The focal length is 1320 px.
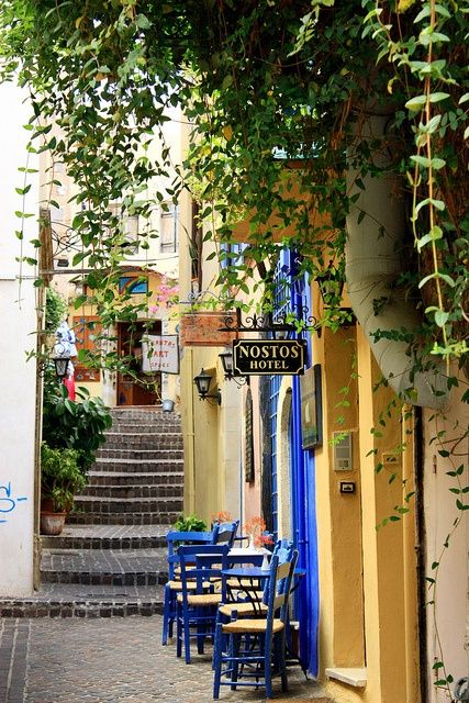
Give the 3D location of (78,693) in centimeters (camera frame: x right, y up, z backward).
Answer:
(-121, -266, -1021)

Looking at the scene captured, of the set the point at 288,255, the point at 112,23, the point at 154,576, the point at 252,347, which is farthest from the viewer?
the point at 154,576

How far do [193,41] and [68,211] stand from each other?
42.4m

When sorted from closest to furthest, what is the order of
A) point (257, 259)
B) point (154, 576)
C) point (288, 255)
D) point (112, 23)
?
point (112, 23)
point (257, 259)
point (288, 255)
point (154, 576)

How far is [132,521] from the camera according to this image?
2311 cm

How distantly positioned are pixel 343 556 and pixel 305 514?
61.2 inches

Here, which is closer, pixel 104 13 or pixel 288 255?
pixel 104 13

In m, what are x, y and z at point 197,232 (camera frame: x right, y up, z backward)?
(-0.65, 2.06, -22.77)

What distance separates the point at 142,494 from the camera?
24.6m

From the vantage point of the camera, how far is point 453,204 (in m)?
5.21

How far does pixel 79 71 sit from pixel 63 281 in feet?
134

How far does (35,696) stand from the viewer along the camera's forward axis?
10.1 meters

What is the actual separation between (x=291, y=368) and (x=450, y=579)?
3998 mm

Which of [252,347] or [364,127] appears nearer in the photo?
[364,127]

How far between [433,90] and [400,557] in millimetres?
4031

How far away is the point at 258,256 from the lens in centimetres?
643

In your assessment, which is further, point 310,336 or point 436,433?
point 310,336

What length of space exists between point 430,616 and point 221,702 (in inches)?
139

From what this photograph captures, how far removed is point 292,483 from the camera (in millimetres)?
12281

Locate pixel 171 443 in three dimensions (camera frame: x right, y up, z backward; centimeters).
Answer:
(-136, -199, -2855)

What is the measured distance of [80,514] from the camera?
23.4 metres

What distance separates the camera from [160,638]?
13.4 meters

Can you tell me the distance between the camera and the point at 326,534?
9.94 meters
